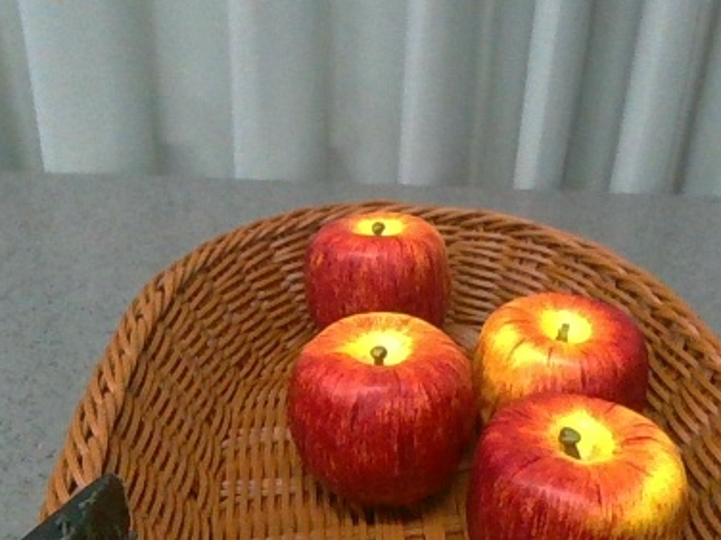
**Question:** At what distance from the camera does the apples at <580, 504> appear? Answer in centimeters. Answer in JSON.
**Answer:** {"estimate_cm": 21}

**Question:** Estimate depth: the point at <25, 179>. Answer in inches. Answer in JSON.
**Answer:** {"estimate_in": 26}

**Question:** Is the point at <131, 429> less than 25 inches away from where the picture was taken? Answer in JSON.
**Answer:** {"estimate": true}

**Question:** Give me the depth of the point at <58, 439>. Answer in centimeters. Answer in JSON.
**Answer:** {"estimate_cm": 34}

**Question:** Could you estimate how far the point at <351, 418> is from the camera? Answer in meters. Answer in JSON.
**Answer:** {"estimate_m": 0.26}

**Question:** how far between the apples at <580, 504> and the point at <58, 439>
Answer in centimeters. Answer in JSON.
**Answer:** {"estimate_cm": 24}

